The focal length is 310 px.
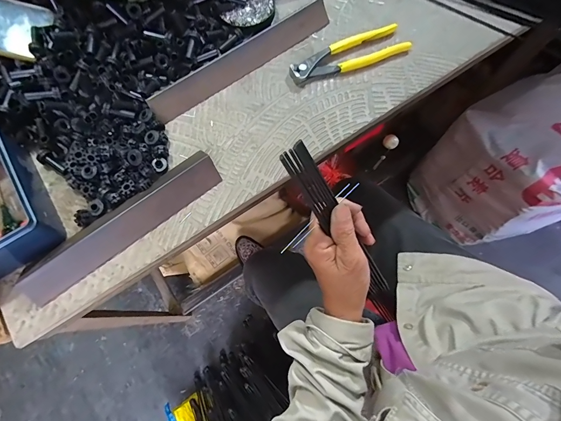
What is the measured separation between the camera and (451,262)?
510 millimetres

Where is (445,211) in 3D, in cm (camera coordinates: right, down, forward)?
(55.9, 0.4, 114.6)

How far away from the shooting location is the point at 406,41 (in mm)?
456

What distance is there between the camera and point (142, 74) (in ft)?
1.328

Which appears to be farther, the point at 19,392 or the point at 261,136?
the point at 19,392

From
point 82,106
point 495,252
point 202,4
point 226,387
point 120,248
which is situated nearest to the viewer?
point 120,248

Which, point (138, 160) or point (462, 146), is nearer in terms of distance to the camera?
point (138, 160)

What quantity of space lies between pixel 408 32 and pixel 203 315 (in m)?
0.983

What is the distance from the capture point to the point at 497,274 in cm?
49.7

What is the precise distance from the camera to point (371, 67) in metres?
0.440

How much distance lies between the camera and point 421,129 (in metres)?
1.424

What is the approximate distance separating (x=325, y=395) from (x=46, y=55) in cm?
49.8

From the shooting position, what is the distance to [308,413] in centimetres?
29.9

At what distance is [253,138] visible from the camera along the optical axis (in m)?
0.394

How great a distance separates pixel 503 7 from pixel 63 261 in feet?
2.197

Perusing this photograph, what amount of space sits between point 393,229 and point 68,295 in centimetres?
48.8

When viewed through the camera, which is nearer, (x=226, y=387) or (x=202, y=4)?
(x=202, y=4)

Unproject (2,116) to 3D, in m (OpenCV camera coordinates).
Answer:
(-0.336, -0.114, 0.346)

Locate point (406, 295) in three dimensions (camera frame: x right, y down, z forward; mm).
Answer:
(190, 131, 507)

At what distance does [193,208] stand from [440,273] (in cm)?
38.6

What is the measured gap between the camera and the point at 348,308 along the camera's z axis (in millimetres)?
308

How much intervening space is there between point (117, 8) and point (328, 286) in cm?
43.6

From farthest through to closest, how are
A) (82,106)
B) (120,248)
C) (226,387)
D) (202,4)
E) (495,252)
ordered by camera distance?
(495,252), (226,387), (202,4), (82,106), (120,248)
